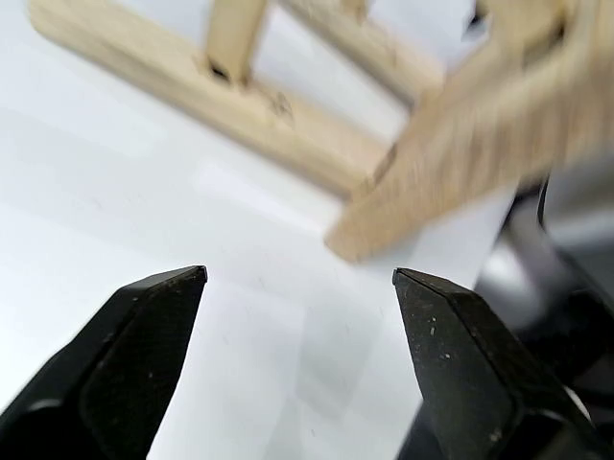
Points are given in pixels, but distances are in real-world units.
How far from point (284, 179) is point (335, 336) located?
9.9cm

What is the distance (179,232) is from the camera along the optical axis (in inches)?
5.65

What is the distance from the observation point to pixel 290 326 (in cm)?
14.7

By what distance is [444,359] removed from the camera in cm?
6.7

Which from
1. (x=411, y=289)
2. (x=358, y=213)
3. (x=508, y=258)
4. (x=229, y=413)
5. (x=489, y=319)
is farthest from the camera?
(x=508, y=258)

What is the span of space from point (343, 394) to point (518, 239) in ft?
0.675

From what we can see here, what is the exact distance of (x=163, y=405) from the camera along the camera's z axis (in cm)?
7.3

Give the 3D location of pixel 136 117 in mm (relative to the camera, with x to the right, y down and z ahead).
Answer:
(-92, -73, 159)

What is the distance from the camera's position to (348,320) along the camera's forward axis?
16.2cm

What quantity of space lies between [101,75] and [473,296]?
0.208m

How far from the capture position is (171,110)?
0.552 feet

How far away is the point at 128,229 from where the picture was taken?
13.5cm

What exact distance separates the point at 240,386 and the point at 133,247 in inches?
3.10

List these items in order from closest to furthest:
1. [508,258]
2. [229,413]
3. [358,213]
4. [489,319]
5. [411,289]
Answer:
[489,319]
[411,289]
[229,413]
[358,213]
[508,258]

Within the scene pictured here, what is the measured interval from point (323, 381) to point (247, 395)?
38 millimetres

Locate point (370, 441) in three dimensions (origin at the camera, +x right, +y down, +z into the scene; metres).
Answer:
(0.031, 0.091, 0.140)

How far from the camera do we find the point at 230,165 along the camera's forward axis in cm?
17.0

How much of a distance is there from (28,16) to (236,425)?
0.800 feet

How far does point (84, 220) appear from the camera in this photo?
13.0 cm

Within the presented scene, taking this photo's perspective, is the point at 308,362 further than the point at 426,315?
Yes

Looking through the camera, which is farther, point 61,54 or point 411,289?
point 61,54

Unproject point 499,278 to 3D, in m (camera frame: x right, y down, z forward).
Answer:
(0.158, 0.022, 0.239)

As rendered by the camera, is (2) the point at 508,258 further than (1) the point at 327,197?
Yes
